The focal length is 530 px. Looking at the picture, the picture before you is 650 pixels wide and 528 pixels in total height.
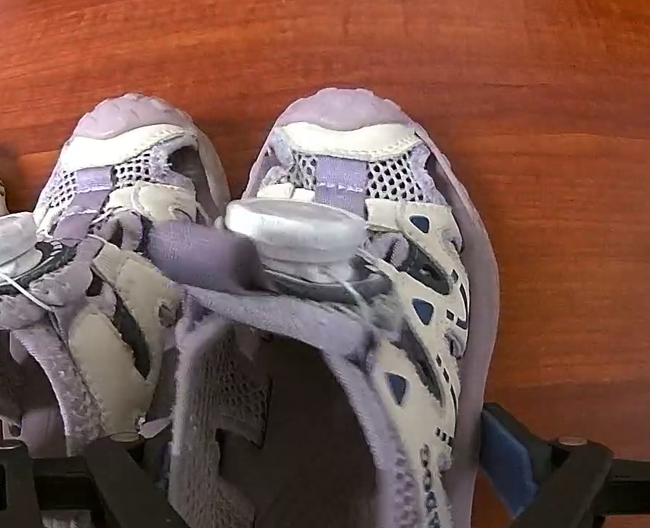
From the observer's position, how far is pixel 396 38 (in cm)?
25.4

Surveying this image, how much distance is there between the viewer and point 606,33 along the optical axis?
0.251 metres

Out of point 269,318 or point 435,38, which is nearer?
point 269,318

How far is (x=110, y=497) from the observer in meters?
0.070

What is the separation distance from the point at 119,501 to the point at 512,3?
293mm

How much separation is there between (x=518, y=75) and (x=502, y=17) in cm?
4.3

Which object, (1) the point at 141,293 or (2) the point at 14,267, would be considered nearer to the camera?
(2) the point at 14,267

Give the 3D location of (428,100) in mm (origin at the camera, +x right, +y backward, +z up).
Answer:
(47, -237, 75)

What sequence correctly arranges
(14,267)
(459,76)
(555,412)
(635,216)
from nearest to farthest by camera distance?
(14,267), (555,412), (635,216), (459,76)

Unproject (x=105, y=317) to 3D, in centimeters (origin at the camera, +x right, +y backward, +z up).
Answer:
(-5.8, -13.4, -1.4)

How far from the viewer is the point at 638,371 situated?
7.22 inches

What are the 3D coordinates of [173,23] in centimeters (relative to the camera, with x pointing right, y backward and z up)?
(-8.5, -27.0, 13.3)

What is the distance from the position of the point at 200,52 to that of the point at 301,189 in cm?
15.5

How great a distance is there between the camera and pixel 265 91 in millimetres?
245

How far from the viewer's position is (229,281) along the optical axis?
9.9 centimetres

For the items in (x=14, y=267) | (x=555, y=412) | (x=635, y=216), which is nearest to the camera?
(x=14, y=267)

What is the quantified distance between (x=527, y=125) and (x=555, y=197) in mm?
39

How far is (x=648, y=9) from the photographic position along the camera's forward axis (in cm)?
25.9

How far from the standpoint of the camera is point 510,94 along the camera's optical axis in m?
0.236

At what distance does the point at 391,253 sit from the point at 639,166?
16.2 centimetres

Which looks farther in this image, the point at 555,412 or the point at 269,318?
the point at 555,412

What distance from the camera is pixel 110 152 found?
7.25 inches

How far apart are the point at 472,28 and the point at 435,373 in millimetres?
209
